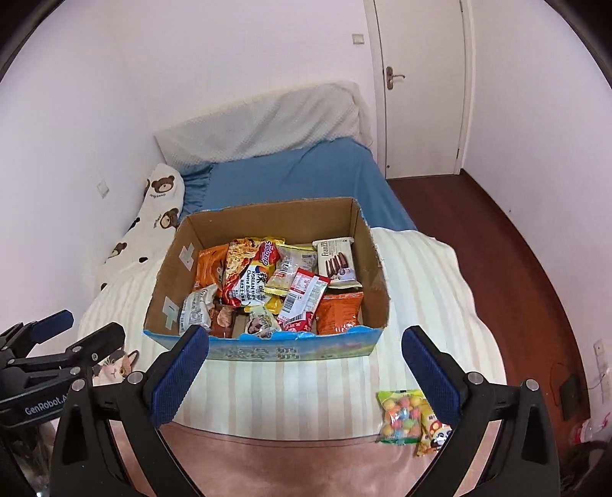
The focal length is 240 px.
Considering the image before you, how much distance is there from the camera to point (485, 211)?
1.543m

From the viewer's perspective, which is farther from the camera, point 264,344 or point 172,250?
point 172,250

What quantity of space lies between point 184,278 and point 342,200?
1.060ft

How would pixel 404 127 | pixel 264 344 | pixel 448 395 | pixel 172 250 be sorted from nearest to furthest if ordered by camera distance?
pixel 448 395, pixel 264 344, pixel 172 250, pixel 404 127

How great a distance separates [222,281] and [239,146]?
1.439 meters

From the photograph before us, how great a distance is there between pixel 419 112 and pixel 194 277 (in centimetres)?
195.6

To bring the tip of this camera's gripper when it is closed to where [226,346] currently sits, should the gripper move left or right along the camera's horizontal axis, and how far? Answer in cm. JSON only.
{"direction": "left", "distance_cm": 10.0}

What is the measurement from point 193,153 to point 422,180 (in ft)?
6.435

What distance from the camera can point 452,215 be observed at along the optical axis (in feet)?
5.116

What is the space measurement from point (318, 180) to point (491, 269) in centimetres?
127.5

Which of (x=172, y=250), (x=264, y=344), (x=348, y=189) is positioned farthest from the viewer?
(x=348, y=189)

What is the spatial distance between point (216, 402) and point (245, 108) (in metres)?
1.649

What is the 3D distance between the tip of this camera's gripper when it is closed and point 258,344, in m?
0.161

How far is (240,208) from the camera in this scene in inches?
16.30

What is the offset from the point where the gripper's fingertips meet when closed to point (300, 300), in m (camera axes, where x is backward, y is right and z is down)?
(-0.235, -0.007, 0.028)

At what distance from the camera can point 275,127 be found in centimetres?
146.3

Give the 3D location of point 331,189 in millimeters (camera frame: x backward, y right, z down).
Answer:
(-1143, 137, -349)

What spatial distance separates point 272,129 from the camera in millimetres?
1469

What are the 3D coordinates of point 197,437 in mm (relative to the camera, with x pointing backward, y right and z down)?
(-269, -170, 287)

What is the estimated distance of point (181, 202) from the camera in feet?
4.237

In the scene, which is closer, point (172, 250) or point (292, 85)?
point (172, 250)

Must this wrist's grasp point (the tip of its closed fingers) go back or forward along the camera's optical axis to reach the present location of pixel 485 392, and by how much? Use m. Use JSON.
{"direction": "back", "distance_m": 0.078}

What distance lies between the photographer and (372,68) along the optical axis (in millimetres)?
1206

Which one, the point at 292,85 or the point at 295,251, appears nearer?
the point at 295,251

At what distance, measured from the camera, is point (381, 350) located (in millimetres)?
331

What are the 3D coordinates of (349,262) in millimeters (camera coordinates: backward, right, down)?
(-401, 78, 7)

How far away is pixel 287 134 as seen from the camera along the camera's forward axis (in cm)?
150.5
